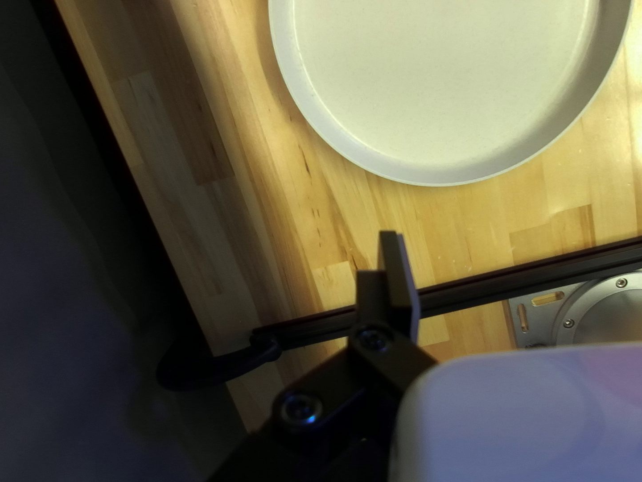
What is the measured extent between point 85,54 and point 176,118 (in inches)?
3.15

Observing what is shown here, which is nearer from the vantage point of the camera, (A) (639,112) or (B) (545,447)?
(B) (545,447)

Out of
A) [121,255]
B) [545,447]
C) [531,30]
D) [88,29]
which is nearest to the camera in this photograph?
[545,447]

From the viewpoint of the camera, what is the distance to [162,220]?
0.418 m

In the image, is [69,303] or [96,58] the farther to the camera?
[69,303]

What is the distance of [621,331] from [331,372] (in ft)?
1.126

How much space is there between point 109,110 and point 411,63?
0.785ft

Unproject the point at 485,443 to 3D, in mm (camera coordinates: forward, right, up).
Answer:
(65, 23, -28)

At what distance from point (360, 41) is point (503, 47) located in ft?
0.347

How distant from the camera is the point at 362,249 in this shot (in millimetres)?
414

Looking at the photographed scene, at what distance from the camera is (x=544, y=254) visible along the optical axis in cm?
40.4

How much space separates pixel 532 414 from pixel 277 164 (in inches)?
13.60

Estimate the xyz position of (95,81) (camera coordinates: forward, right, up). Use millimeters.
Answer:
(383, -176, 124)

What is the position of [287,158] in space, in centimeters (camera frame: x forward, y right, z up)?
(39.2, -2.7, 6.7)

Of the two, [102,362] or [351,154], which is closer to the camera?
[351,154]

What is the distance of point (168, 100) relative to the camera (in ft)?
1.259

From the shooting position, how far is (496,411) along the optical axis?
0.068m

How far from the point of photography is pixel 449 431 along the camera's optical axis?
6.7cm

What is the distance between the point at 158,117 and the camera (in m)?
0.389

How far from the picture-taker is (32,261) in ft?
1.308

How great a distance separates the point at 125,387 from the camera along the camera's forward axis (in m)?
0.438

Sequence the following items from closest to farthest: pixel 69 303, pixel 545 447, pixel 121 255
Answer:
pixel 545 447, pixel 69 303, pixel 121 255

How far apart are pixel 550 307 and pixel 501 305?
43 millimetres
